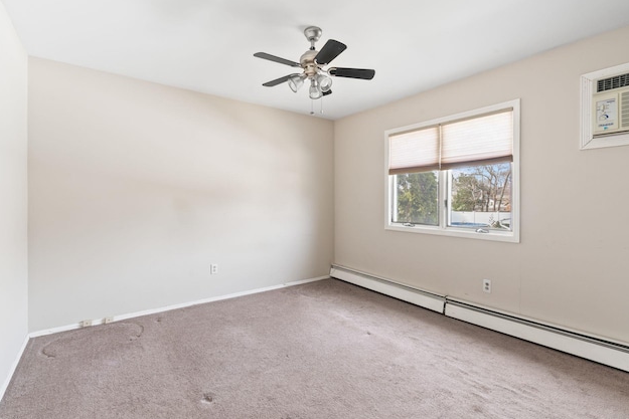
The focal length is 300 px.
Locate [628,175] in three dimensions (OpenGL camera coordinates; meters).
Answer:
(2.30, 0.25, -2.24)

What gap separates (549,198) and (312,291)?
280cm

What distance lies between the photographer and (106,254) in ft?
9.89

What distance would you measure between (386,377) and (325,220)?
2.87m

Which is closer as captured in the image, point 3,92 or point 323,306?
point 3,92

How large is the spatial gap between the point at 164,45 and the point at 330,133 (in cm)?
276

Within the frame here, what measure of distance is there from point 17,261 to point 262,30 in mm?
2595

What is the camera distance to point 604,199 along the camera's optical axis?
7.69 feet

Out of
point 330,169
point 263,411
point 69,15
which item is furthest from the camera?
point 330,169

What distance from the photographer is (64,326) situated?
9.22ft

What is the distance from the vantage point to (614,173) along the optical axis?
230cm

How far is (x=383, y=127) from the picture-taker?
4086 millimetres

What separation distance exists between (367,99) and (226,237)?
98.5 inches

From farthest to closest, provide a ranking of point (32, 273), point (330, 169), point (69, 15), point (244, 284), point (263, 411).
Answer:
point (330, 169) → point (244, 284) → point (32, 273) → point (69, 15) → point (263, 411)

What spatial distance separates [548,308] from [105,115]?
450 centimetres

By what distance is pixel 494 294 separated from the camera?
298cm

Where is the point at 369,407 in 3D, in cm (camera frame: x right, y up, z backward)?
(33, -118, -181)

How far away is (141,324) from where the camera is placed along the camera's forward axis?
9.79ft

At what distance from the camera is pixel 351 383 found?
80.4 inches

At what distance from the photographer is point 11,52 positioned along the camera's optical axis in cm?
217

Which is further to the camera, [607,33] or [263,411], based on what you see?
[607,33]

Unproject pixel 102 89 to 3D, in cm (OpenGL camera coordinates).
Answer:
(-210, 118, -298)

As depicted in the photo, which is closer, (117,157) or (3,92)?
(3,92)
